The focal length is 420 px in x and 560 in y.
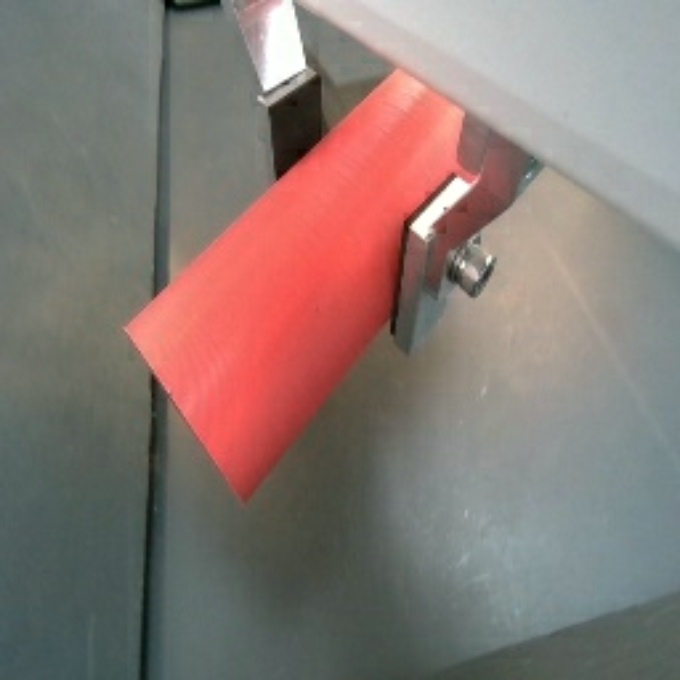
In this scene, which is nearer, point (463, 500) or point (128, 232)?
point (463, 500)

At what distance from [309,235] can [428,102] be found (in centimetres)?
6.4

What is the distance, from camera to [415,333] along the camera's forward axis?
141 millimetres

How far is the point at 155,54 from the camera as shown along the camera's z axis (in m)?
0.385

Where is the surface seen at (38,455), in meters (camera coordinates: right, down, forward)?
(-0.122, 0.036, 0.170)

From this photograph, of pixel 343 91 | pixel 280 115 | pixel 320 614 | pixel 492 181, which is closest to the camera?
pixel 492 181

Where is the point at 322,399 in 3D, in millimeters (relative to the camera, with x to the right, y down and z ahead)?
(-3, 15, 136)

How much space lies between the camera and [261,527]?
0.194 meters

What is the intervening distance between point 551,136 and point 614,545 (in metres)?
0.178

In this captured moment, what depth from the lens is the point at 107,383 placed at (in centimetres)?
20.5

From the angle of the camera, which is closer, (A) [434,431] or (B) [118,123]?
(A) [434,431]

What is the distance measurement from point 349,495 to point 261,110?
0.437ft

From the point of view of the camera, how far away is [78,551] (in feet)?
0.540

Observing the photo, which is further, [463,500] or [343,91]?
[343,91]

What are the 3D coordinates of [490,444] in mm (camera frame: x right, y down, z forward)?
(79, 40, 207)

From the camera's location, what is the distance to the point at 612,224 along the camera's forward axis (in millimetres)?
272

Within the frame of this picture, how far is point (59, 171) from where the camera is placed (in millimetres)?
243

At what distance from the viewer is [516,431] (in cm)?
21.0

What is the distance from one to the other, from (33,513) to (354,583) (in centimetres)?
13.1

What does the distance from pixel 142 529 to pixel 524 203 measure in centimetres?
27.6

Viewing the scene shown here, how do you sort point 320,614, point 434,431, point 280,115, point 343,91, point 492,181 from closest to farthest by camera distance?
1. point 492,181
2. point 280,115
3. point 320,614
4. point 434,431
5. point 343,91

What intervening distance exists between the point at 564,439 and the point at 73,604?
0.224m

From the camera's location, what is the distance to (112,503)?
0.596 ft
